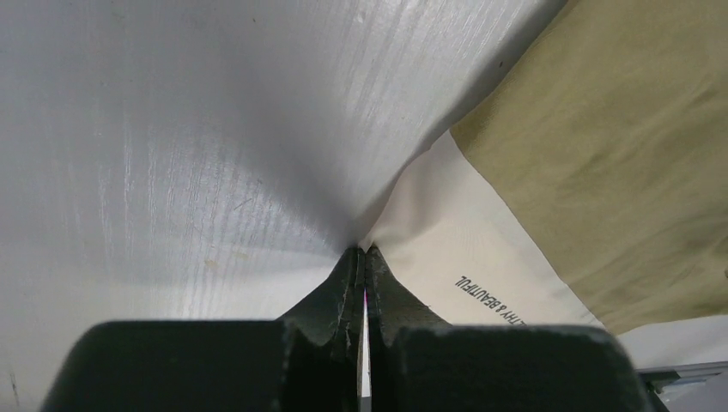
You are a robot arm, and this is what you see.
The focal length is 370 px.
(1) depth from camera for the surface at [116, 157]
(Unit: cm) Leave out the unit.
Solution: 9.9
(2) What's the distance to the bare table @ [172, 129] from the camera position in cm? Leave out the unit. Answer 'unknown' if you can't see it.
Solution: 9.8
